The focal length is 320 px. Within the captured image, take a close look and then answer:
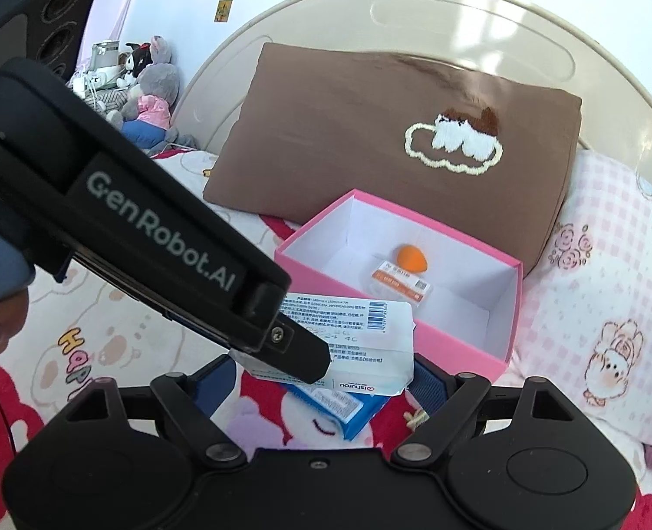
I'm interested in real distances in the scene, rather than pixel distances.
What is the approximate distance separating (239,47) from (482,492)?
36.23 inches

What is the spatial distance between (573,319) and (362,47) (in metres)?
0.587

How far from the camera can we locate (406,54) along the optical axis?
0.484 metres

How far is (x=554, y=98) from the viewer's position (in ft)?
1.103

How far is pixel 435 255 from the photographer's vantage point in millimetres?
455

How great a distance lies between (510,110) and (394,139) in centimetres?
18.3

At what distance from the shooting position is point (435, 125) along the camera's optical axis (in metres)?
0.422

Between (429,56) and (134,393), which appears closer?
(134,393)

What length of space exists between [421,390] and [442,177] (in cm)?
38.1

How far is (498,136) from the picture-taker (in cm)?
37.8

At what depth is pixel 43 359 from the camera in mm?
263

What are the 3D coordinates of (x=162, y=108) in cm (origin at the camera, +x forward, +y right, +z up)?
(89.8, -54.5, 53.7)

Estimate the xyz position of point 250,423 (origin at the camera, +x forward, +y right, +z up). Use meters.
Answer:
(0.279, -0.073, -0.152)

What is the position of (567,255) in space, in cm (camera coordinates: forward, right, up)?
(36.1, 33.9, 1.9)

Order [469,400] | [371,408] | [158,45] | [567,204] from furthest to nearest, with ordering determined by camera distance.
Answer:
[158,45] > [567,204] > [371,408] > [469,400]

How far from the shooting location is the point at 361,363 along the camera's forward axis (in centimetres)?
11.6

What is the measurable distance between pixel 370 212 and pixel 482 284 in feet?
0.644

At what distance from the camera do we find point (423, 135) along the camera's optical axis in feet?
1.418

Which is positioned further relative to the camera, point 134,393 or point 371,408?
point 371,408

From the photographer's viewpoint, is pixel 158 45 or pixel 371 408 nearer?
pixel 371 408

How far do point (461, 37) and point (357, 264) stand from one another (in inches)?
17.43

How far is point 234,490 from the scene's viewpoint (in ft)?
0.144

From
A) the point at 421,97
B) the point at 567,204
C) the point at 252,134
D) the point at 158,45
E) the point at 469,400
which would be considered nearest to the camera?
the point at 469,400
